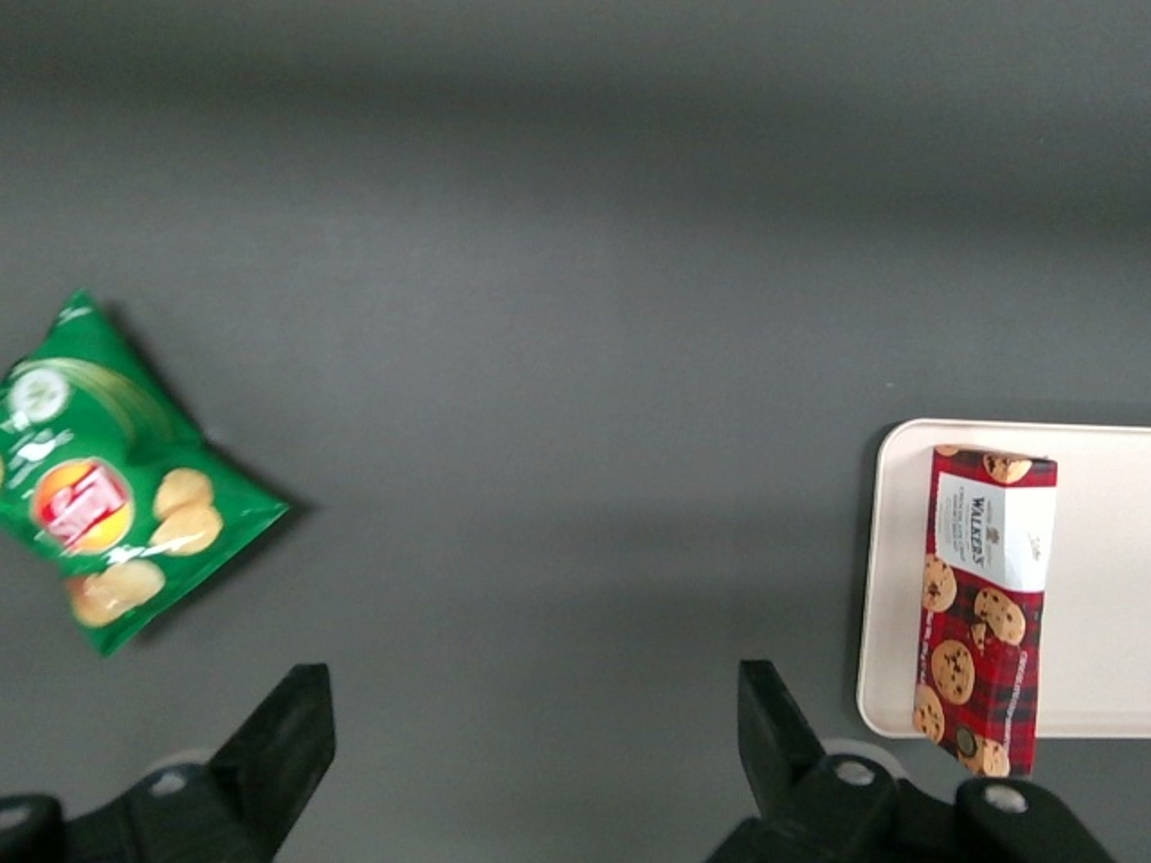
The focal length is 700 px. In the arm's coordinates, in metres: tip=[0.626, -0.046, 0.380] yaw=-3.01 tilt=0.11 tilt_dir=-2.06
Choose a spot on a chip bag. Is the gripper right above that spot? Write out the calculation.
Chip bag: at (108, 486)
Where the gripper would land: (531, 472)
Offset right in the image ≈ -0.271 m
Offset up in the image ≈ 0.005 m (measured parallel to the ground, though from here the point appears below the landing spot)
Image right, in the arm's axes = (cos(yaw), sin(yaw)) = (cos(-3.01), sin(-3.01)) = (-0.991, -0.131)
Image up, in the arm's axes = (-sin(yaw), cos(yaw)) = (0.131, -0.991)
Move = offset right * image right + offset up * image up = -0.271 * (-0.991, -0.131) + 0.005 * (0.131, -0.991) = (0.269, 0.031) m
Target = tip + move = (0.626, -0.046) + (0.269, 0.031) = (0.895, -0.015) m
Distance to move = sqrt(0.269^2 + 0.031^2) = 0.271 m
Lined up (within 0.02 m)? 0.271 >= 0.02, so no
